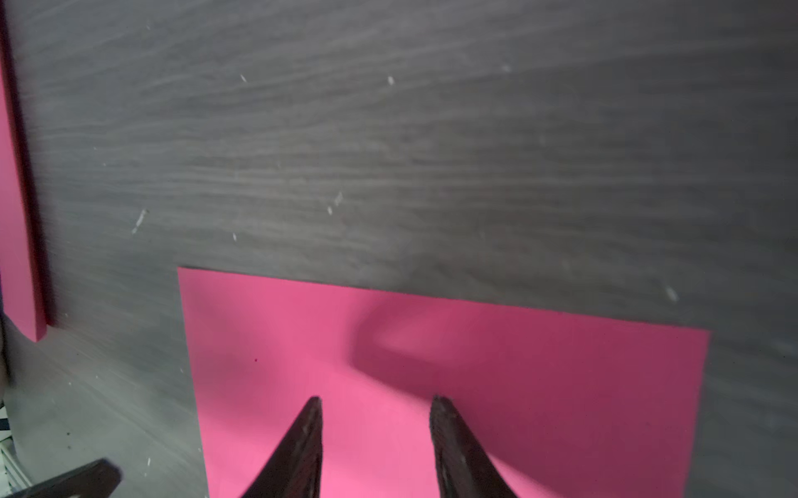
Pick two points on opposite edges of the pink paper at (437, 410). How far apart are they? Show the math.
Actual span ~ 21.0 cm
Endpoints: (193, 382), (692, 441)
Span in the image = sqrt((692 - 193)**2 + (441 - 382)**2) = 502 px
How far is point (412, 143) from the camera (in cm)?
8.6
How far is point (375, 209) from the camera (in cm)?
9.6
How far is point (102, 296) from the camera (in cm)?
19.9
